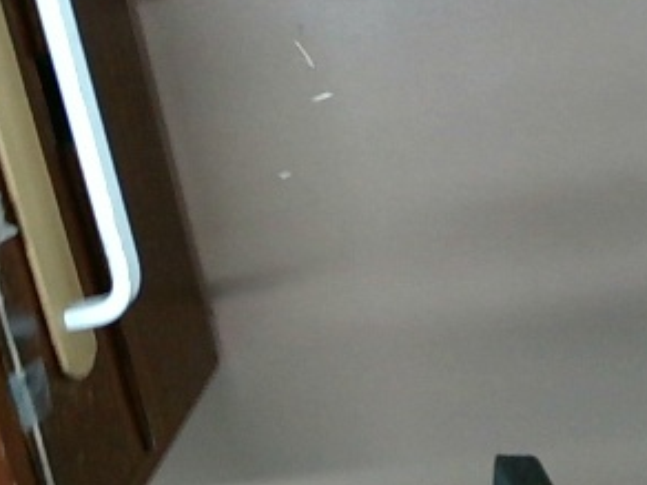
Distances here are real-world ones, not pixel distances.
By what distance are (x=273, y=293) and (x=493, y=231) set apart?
12.6cm

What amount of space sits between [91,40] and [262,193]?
12.9cm

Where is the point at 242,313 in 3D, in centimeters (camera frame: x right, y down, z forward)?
(-4.6, 3.9, 49.4)

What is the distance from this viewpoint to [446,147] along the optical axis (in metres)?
0.449

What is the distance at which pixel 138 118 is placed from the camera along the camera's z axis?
43.2 centimetres

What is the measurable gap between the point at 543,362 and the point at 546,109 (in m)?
0.138

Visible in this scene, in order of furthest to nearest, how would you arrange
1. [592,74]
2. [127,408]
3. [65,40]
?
[592,74] > [127,408] > [65,40]

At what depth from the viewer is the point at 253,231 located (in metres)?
0.479

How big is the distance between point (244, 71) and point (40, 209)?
0.561 ft

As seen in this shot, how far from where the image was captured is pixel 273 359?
500 millimetres

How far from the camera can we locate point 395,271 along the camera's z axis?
473 millimetres

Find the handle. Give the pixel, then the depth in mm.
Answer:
(72, 109), 300 mm

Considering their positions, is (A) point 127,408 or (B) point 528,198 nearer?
(A) point 127,408

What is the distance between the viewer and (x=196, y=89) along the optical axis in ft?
1.508

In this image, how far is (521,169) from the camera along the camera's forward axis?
0.446m

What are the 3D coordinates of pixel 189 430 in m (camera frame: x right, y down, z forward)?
(-0.080, 0.110, 0.521)

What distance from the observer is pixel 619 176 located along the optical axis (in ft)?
1.444

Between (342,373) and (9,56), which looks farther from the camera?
(342,373)
